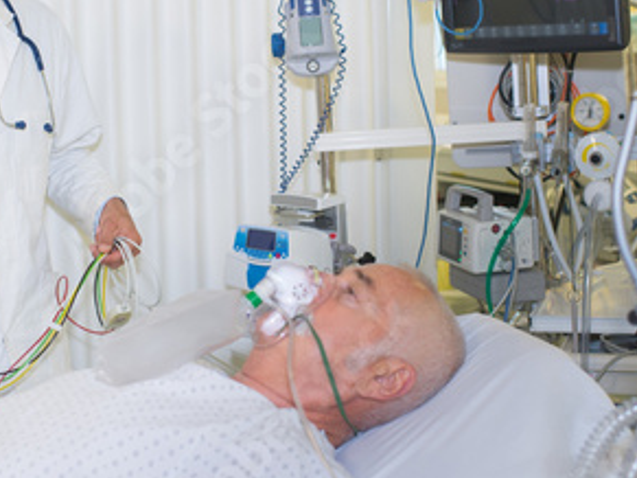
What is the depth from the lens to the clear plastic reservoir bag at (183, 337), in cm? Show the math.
Edges: (95, 369), (249, 302)
True size parallel to the image plane ~ 30.9 cm
Size in pixels = sqrt((249 - 95)**2 + (369 - 302)**2) = 168 px
Focal length ~ 870 px
Depth = focal length * true size / size in pixels = 870 * 30.9 / 168 = 160.0 cm
